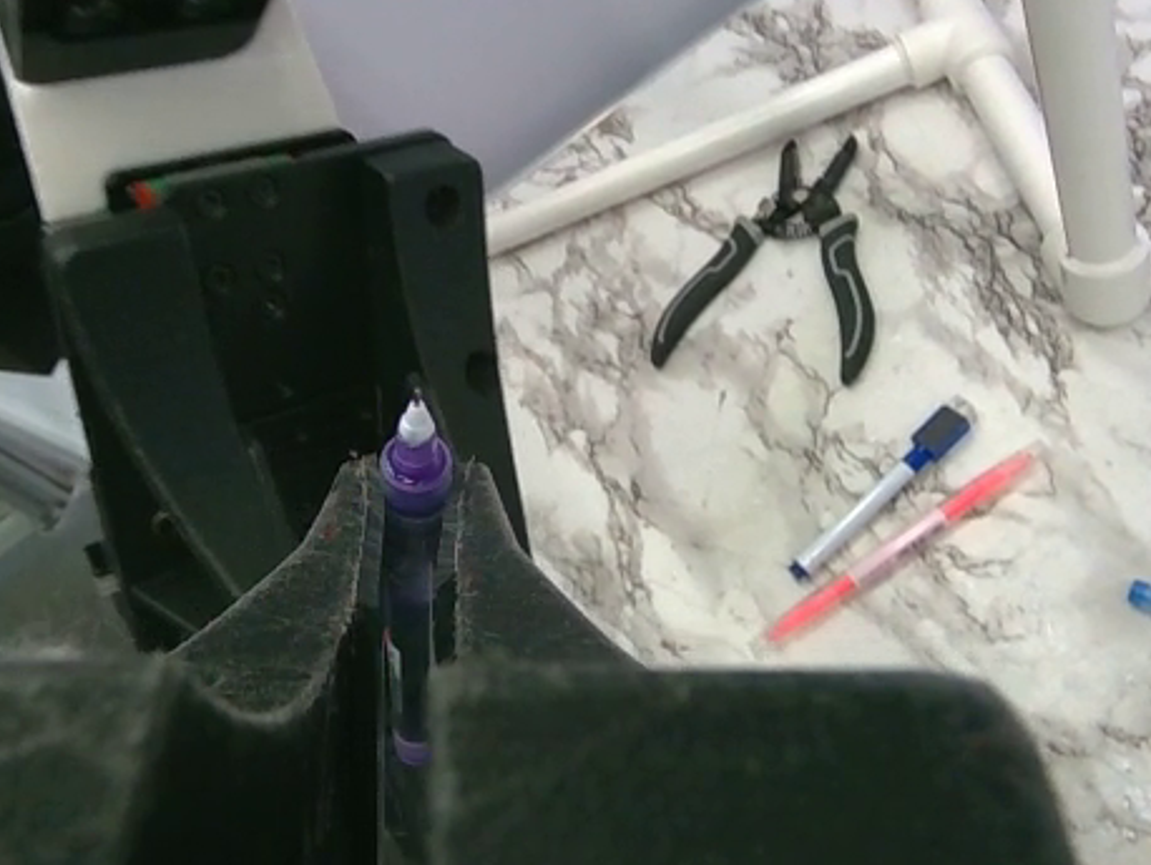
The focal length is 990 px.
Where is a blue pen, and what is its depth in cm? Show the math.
Location: (946, 426)
Endpoints: (796, 578), (967, 407)
Size in pixels = √((967 − 796)² + (578 − 407)²) = 242 px
Physical size ≈ 10.9 cm
Distance from the camera = focal length × physical size / size in pixels = 990 × 10.9 / 242 = 44.6 cm
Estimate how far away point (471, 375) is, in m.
0.189
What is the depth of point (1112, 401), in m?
0.422
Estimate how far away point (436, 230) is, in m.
0.182
